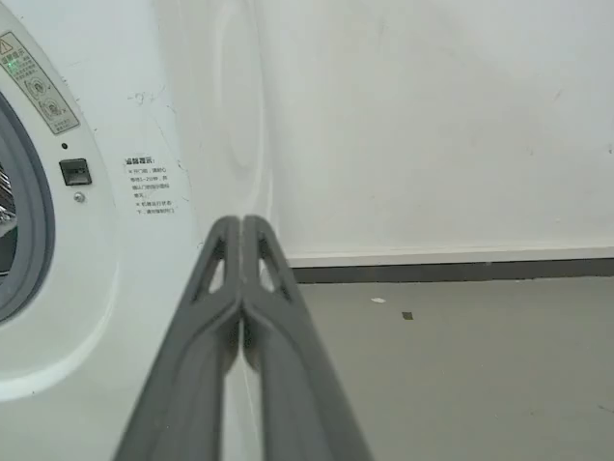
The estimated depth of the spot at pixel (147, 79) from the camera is 299mm.
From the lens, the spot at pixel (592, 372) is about 779mm away.
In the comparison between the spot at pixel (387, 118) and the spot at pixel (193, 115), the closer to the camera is the spot at pixel (193, 115).
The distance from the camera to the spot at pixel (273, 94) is 822mm.
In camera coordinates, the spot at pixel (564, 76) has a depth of 799mm.
